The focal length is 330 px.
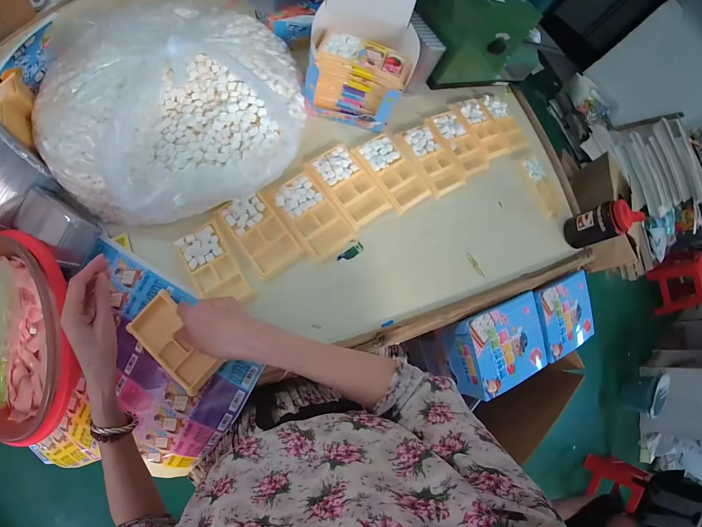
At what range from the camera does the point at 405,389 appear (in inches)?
13.69

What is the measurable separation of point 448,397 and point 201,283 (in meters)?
0.37

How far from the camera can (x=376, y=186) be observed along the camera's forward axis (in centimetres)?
53.2

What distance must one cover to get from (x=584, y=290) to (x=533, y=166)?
11.14 inches

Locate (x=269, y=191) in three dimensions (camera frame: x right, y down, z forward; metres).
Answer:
(-0.124, -0.112, 0.495)

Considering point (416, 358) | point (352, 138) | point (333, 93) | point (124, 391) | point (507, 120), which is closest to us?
point (124, 391)

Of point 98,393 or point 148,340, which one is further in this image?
point 148,340

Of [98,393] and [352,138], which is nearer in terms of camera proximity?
[98,393]

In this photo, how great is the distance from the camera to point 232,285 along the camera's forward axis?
18.12 inches

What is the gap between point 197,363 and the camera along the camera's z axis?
1.289 ft

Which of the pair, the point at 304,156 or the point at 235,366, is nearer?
the point at 235,366

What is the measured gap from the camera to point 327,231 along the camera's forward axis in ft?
1.66

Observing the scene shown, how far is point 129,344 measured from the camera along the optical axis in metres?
0.41

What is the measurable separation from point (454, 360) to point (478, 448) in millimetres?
347

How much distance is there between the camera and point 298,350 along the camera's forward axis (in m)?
0.35

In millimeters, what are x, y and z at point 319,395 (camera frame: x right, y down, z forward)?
(-42, 186, 445)

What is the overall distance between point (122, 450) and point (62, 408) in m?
0.13

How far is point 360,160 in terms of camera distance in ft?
1.76

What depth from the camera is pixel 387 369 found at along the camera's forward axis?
1.163 feet

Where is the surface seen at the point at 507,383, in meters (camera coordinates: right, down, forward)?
(0.281, 0.198, 0.508)

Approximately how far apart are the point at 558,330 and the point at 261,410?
564 millimetres

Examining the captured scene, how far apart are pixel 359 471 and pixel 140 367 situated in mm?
362

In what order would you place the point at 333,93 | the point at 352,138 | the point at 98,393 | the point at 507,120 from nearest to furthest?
the point at 98,393 → the point at 333,93 → the point at 352,138 → the point at 507,120
